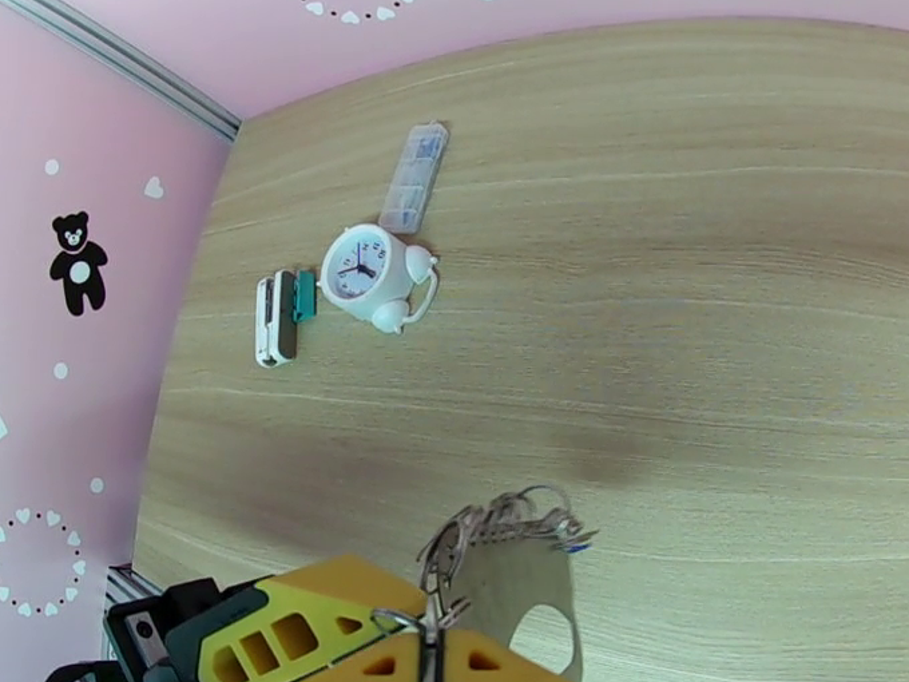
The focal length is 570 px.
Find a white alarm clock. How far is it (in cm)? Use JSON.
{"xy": [370, 273], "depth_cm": 52.4}
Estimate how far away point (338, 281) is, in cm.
53.4
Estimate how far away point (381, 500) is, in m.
0.49
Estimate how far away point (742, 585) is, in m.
0.32
